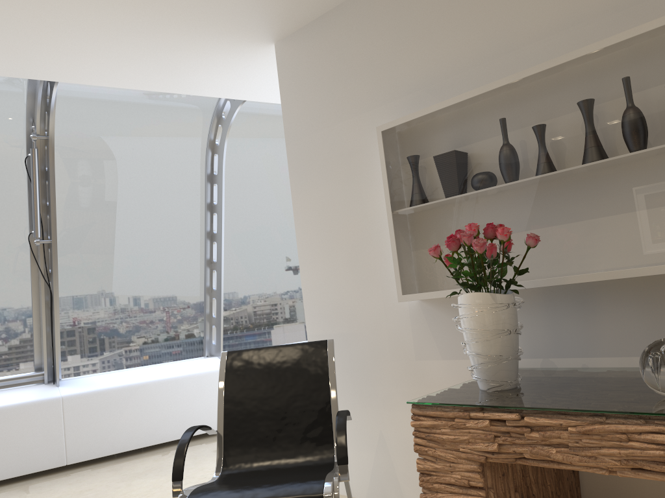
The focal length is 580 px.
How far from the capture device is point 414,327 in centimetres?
307

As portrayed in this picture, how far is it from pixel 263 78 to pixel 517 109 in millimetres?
2416

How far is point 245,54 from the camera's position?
3.94m

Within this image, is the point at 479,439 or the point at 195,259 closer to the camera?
the point at 479,439

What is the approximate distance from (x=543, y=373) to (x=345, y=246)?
4.55 ft

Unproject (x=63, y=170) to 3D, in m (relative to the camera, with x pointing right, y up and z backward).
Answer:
(-2.40, 0.70, -5.14)

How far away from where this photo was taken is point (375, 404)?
327cm

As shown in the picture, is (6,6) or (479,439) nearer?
(479,439)

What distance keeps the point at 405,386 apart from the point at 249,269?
3.46 metres

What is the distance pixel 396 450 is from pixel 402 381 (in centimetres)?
39

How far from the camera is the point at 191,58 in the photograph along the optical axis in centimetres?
390

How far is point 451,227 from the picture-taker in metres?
2.71

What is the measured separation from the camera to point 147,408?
526 cm

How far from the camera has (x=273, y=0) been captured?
330cm

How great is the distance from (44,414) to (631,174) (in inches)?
186

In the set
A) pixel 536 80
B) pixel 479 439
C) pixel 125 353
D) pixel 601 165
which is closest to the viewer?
pixel 479 439

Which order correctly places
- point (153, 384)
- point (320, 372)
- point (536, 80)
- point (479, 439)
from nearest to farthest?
point (479, 439), point (536, 80), point (320, 372), point (153, 384)

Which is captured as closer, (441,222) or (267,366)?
(441,222)

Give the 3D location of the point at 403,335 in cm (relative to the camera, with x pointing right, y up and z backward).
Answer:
(39, -47, -312)

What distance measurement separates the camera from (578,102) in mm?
2291

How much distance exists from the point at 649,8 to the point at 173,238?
15.1 ft

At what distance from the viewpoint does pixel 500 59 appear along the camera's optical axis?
2.71 meters

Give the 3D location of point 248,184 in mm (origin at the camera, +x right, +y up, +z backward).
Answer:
(-895, 688, -6131)
